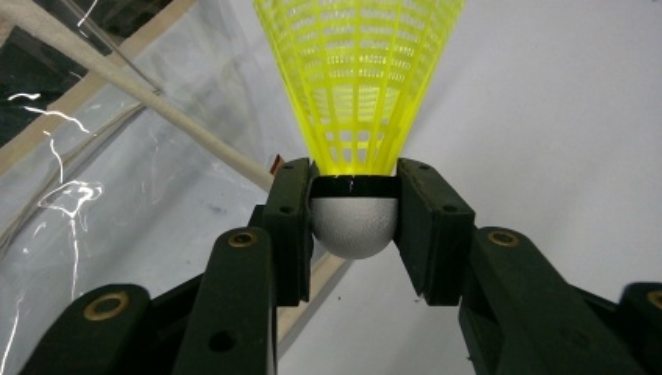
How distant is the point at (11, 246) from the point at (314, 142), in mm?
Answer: About 303 mm.
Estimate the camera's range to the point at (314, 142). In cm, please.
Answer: About 8.4 cm.
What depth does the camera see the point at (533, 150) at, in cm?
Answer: About 17.8 cm.
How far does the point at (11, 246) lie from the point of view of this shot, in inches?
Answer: About 10.2 in.
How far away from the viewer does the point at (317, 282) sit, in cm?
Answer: About 17.0 cm.
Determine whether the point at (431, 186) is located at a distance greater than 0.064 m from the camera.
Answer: Yes.
